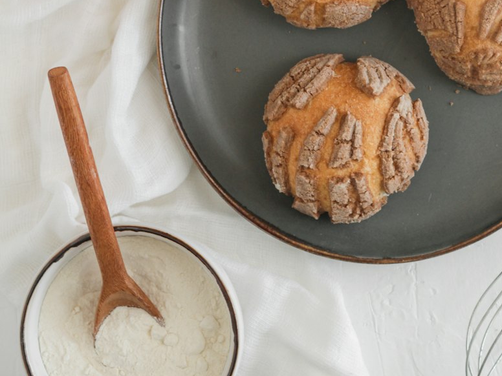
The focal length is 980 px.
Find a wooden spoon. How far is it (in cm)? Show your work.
Location: (96, 207)
Edges: (57, 68), (123, 304)
Size in pixels = sqrt((123 - 57)**2 + (304 - 68)**2) = 245 px
Real size ~ 11.9 cm
Distance = focal length * real size / size in pixels = 980 * 11.9 / 245 = 47.6 cm
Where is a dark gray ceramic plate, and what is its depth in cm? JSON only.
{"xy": [267, 46], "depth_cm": 54.6}
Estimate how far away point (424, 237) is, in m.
0.536
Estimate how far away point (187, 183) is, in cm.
54.9
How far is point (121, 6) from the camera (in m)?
0.549
